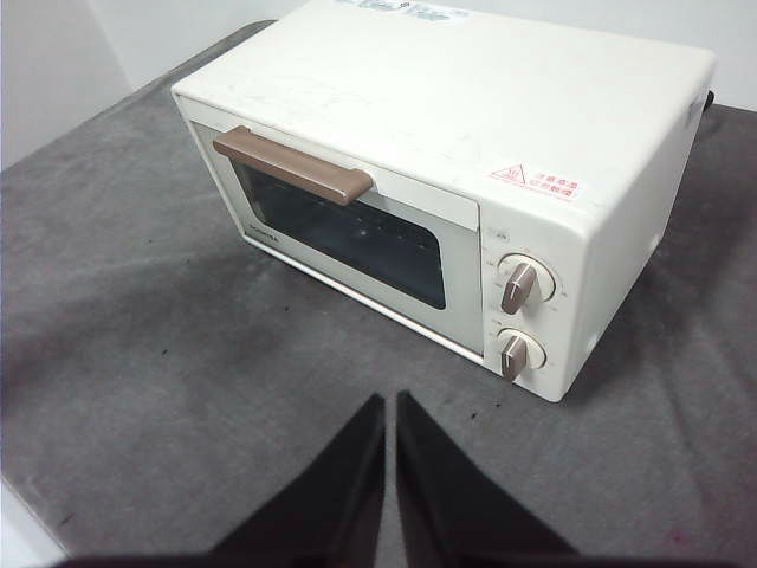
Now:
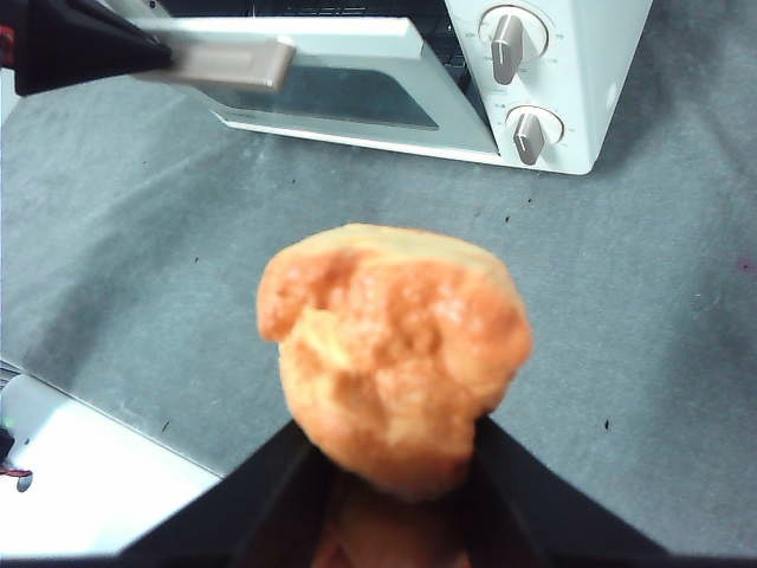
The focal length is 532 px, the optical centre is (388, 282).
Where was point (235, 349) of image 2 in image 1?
[170, 459]
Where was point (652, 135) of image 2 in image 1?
[617, 384]
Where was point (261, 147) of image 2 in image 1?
[267, 267]
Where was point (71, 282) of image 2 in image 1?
[29, 330]
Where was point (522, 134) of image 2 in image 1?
[510, 353]
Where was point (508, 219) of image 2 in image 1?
[474, 416]
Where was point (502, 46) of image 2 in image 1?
[515, 287]
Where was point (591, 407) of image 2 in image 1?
out of view
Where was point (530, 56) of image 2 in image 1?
[535, 297]
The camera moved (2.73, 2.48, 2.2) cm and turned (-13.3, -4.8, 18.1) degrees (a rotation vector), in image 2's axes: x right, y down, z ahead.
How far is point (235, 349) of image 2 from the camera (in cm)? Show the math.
Same point in image 1: (170, 459)
Lens distortion: small
With the camera's turn undone = (170, 459) rotated by (13.3, 4.8, -18.1) degrees = (272, 375)
Shift in x = 272 - 235 = 37 px
Pixels from centre = 272 - 388 = -116 px
Depth = (focal length × move right - pixels from centre × move ahead) / shift = (532 × 2.73 - (-116) × 2.2) / 37 = (1452.36 - (-255.2)) / 37 = 1707.56 / 37 = 46.2 cm
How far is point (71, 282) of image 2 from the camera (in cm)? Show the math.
Same point in image 1: (29, 330)
Lens distortion: small
With the camera's turn undone = (29, 330) rotated by (13.3, 4.8, -18.1) degrees = (107, 305)
Shift in x = 107 - 71 = 36 px
Pixels from centre = 107 - 388 = -281 px
Depth = (focal length × move right - pixels from centre × move ahead) / shift = (532 × 2.73 - (-281) × 2.2) / 36 = (1452.36 - (-618.2)) / 36 = 2070.56 / 36 = 57.5 cm
